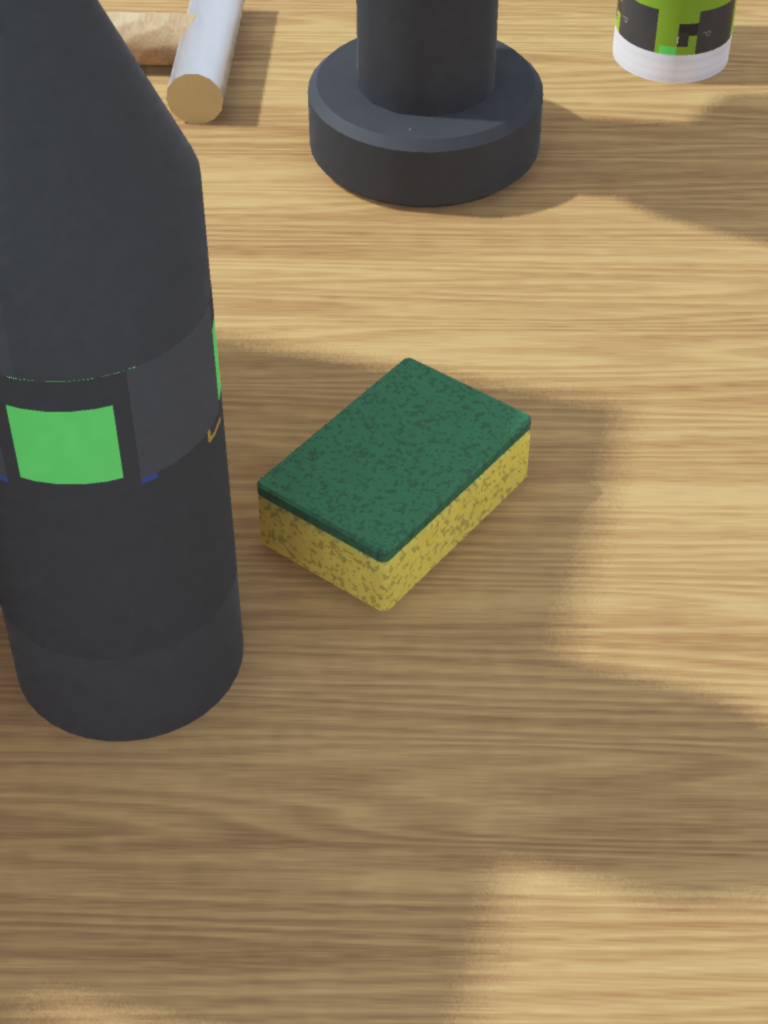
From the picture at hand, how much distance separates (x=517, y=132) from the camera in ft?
2.470

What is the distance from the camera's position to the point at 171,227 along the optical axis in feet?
1.423

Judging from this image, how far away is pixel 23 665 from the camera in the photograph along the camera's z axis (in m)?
0.546

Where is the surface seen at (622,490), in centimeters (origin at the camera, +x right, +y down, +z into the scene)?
(8.8, -0.8, 63.3)

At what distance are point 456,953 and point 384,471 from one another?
0.572ft

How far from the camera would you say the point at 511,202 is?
2.513ft

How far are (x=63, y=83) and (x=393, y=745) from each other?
24.0 cm

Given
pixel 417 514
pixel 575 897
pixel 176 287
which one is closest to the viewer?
pixel 176 287

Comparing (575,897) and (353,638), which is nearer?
(575,897)

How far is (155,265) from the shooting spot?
1.427 feet

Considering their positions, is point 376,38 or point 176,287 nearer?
point 176,287

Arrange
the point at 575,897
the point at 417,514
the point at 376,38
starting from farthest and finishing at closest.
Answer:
the point at 376,38, the point at 417,514, the point at 575,897

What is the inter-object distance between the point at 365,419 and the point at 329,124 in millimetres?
196

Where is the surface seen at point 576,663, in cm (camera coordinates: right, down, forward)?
(6.4, 5.1, 57.4)

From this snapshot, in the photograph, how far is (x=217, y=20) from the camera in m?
0.833

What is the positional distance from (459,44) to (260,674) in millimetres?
308

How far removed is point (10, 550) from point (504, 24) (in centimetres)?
49.1

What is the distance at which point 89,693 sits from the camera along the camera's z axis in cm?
53.5

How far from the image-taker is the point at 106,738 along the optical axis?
550 mm

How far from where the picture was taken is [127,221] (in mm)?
424

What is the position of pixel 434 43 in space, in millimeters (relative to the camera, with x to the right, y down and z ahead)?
(21, -198, 727)

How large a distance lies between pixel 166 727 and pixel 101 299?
171 millimetres
